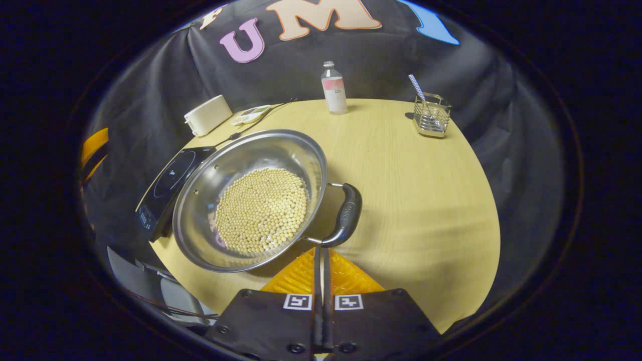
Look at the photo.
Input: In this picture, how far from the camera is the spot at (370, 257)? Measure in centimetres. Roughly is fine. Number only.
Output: 18
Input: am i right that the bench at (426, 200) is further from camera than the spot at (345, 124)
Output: No.
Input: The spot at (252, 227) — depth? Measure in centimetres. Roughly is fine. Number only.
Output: 23
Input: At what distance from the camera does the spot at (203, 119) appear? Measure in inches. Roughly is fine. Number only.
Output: 21
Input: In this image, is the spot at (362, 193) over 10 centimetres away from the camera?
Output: Yes.
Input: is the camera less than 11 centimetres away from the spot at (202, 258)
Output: No.
